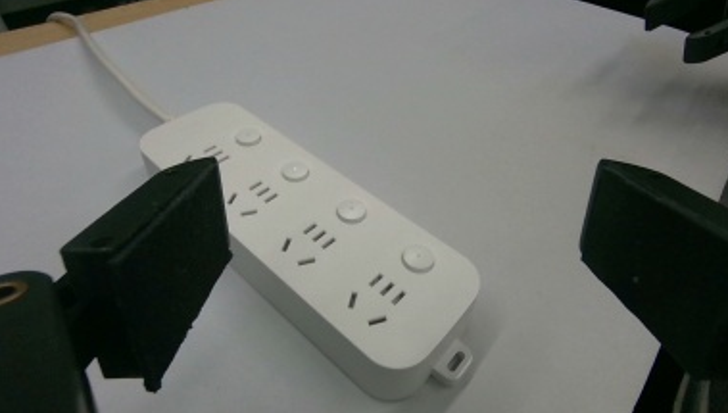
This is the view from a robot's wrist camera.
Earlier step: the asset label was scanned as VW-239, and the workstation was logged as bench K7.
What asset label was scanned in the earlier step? The asset label scanned was VW-239.
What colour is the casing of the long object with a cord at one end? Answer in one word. White
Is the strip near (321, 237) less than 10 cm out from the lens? no
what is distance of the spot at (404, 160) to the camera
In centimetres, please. I'd estimate 29.2 cm.
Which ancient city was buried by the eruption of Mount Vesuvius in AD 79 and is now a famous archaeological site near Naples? Pompeii
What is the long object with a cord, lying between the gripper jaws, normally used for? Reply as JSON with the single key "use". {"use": "supplying electricity to several plugged-in devices"}
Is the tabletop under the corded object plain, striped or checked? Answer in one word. Plain
